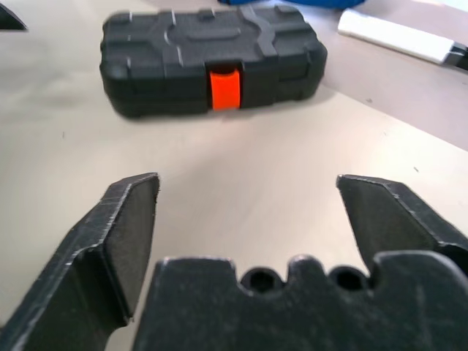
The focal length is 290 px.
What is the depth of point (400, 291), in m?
0.050
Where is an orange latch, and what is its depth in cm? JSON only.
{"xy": [224, 83], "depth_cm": 26.5}
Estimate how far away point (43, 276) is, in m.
0.054
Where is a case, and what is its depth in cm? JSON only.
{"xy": [170, 62], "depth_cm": 25.9}
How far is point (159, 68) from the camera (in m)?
0.259
